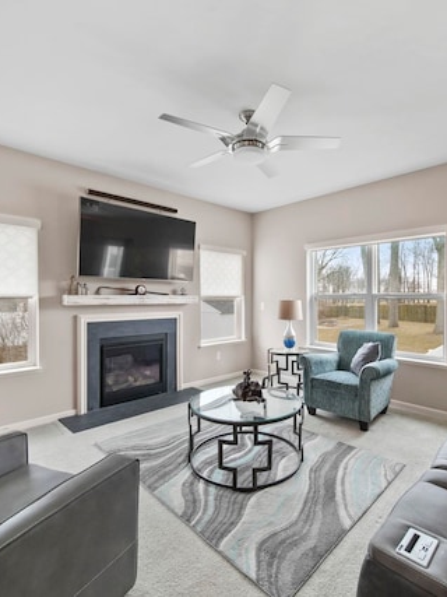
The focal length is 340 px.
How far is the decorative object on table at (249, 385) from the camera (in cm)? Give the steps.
Edge pixels: (249, 369), (249, 401)
True size: about 25.3 cm
Apparent size = 401 - 369 = 32 px
Depth = focal length * true size / apparent size = 340 * 25.3 / 32 = 268.8 cm
